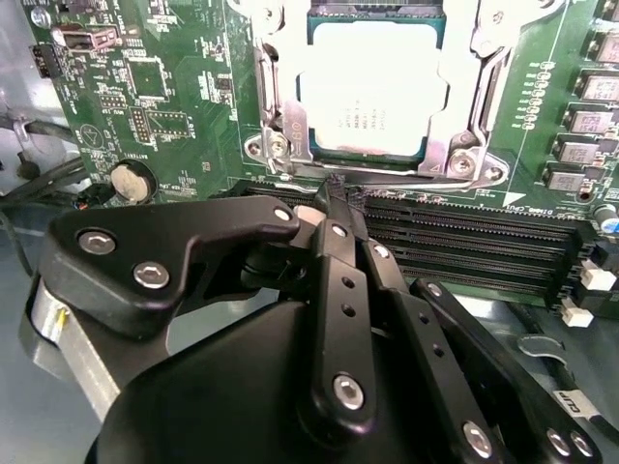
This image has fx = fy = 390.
What's the depth of the cpu cover at (274,108) in this frame, in cm? Roughly is fine. Number only.
Answer:
14
Which has the larger distance to the camera, the green motherboard at (165,87) or the spot at pixel (295,385)?
Answer:
green motherboard at (165,87)
Please tell me the depth of the spot at pixel (484,111) as seen from the camera. Answer in cm. Roughly is fine. Number only.
Answer:
13
